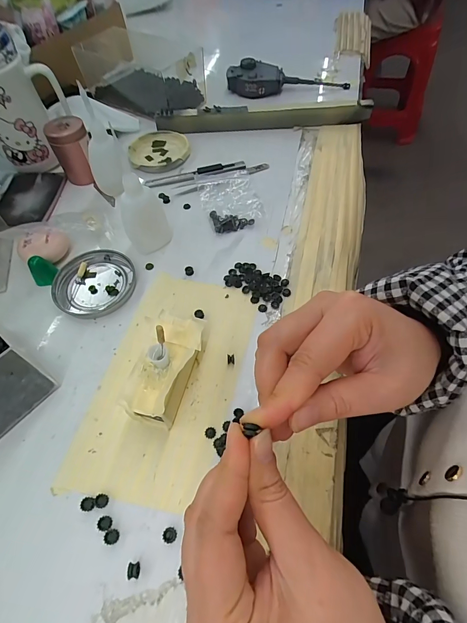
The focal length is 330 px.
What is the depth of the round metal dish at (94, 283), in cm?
33.0
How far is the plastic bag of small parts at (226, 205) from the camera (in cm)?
38.8
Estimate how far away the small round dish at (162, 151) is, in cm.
44.7
